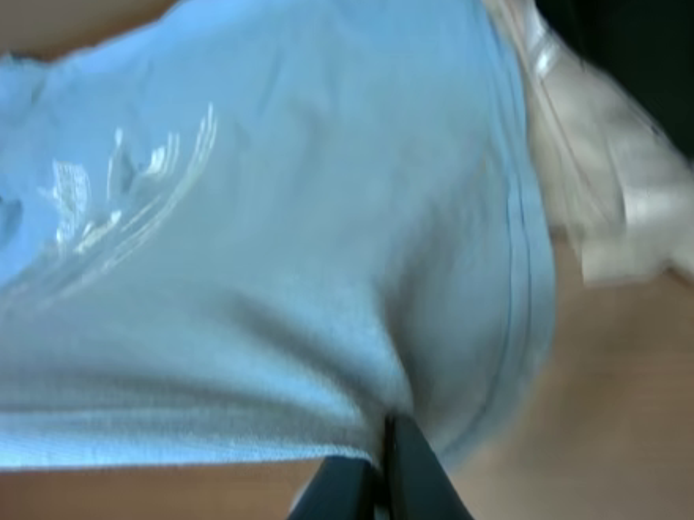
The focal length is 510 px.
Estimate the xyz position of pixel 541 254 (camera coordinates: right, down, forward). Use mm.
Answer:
(139, -4, 357)

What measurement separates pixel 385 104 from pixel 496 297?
168 millimetres

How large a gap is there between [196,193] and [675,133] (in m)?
0.356

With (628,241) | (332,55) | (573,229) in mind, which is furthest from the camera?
(332,55)

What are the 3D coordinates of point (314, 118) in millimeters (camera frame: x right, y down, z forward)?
(-25, -114, 412)

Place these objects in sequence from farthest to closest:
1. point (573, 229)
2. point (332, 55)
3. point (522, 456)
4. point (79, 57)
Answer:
1. point (79, 57)
2. point (332, 55)
3. point (522, 456)
4. point (573, 229)

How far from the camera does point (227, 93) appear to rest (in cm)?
45.6

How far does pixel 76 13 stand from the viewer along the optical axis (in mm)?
494

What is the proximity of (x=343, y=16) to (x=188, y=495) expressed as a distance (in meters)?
0.453

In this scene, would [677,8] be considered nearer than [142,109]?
Yes

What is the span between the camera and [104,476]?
0.529 metres

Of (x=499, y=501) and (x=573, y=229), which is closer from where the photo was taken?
(x=573, y=229)

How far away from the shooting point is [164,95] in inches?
19.23

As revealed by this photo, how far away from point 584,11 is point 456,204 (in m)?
0.155

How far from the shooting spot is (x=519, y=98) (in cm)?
35.4

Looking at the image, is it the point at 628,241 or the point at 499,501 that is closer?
the point at 628,241

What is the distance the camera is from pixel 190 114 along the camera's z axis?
1.543 feet

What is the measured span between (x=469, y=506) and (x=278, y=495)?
16.6 cm

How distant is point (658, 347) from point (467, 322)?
13.4cm

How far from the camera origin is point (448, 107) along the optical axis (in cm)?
37.3

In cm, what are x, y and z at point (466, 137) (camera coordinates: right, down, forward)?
(8.6, -8.8, 36.3)

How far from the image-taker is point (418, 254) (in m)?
0.355

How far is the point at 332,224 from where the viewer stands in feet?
1.251
